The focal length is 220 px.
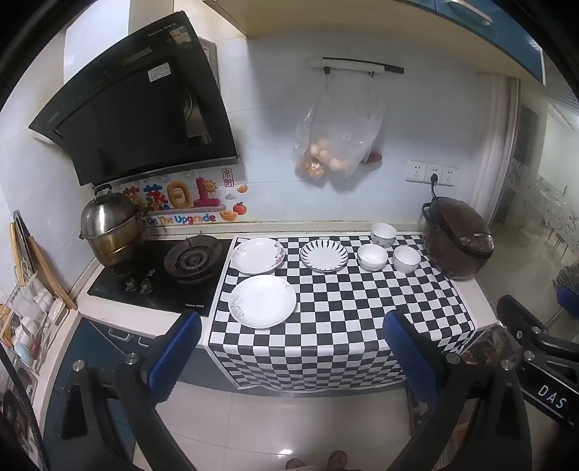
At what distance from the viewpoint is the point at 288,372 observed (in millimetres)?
631

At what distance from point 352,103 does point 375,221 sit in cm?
52.8

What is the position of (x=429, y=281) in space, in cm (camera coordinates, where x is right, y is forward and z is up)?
(51.4, 70.4, -13.3)

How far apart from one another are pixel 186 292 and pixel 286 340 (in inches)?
15.57

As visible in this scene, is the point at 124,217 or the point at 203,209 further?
the point at 203,209

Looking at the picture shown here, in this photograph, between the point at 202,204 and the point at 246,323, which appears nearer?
the point at 246,323

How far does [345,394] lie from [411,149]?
1282 mm

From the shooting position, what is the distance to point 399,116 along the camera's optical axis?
2.136 feet

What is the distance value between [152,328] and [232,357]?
29.5 cm

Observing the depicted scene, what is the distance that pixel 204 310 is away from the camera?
25.84 inches

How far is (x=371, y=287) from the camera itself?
2.333 ft

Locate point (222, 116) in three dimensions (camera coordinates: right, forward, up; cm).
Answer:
(-21.3, 57.8, 40.0)

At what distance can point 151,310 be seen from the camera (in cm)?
65.2

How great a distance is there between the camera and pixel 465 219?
644mm

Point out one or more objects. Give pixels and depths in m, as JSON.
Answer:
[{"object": "flowered plate", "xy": [257, 255], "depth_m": 0.870}, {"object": "checkered cloth", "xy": [343, 319], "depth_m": 0.624}, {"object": "striped plate", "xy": [324, 255], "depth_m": 0.846}, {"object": "rice cooker", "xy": [457, 243], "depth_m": 0.591}]

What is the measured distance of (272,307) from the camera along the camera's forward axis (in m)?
0.673

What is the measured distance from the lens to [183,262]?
2.658 ft
